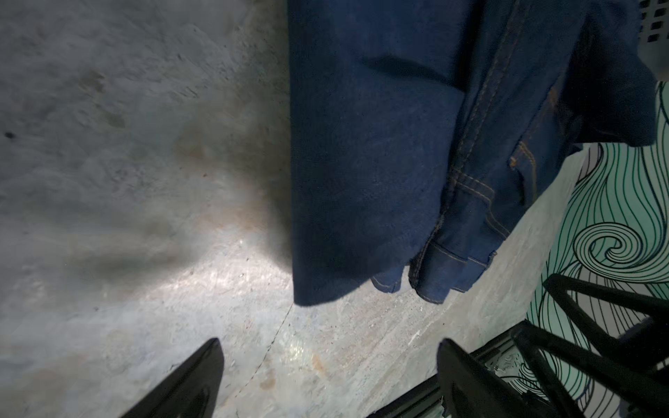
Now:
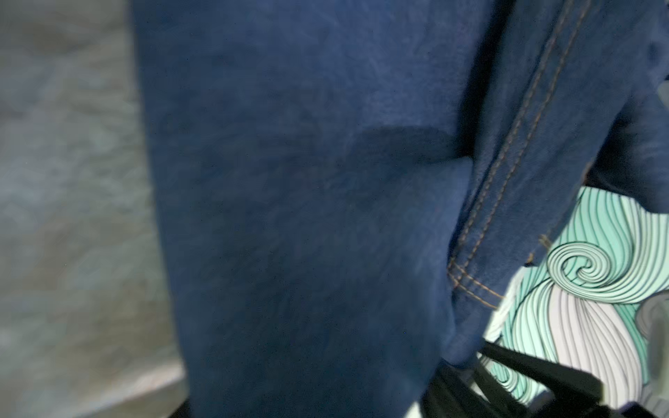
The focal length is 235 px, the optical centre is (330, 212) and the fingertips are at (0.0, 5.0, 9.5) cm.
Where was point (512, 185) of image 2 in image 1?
[494, 105]
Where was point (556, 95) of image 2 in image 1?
[522, 38]
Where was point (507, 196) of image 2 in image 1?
[490, 113]
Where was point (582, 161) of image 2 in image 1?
[545, 83]
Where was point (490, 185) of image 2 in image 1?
[477, 107]
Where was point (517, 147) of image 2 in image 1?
[496, 77]
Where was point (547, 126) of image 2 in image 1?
[517, 60]
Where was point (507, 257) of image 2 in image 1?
[492, 156]
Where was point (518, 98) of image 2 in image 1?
[495, 41]
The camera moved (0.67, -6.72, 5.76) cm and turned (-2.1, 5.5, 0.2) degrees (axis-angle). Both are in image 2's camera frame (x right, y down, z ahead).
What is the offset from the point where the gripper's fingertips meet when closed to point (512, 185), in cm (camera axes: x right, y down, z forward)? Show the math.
Same point in image 1: (494, 105)
Lens distortion: small
Corrected for the turn = (494, 105) rotated by (2.1, -5.5, -0.2) degrees = (464, 101)
Shift in y = 101 − 185 = -84 px
Pixels from centre = 101 − 212 = -111 px
Depth = (focal length × move down − pixels from centre × move ahead) / shift = (235 × (-6.72) − (-111) × 5.76) / (-84) = (-1579.2 − (-639.36)) / (-84) = -939.84 / (-84) = 11.2 cm
Right of the camera = (x − centre x) × depth / focal length = (512 − 330) × 11.2 / 235 = 8.7 cm
Down from the camera = (y − centre y) × depth / focal length = (185 − 212) × 11.2 / 235 = -1.3 cm
Offset = (right, down, depth) − fingertips = (8.7, -1.3, 11.2) − (0.0, 5.0, 9.5) = (8.7, -6.3, 1.7) cm
Between the fingers? no
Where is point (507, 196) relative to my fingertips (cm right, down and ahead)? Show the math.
Same point in image 1: (490, 113)
Lens distortion: small, but non-square pixels can throw off triangulation
Depth ≈ 10.6 cm
Right of the camera = (x − centre x) × depth / focal length = (507 − 330) × 10.6 / 235 = 8.0 cm
Down from the camera = (y − centre y) × depth / focal length = (196 − 212) × 10.6 / 235 = -0.7 cm
Offset = (right, down, depth) − fingertips = (8.0, -0.7, 10.6) − (0.0, 5.0, 9.5) = (8.0, -5.7, 1.1) cm
Between the fingers? no
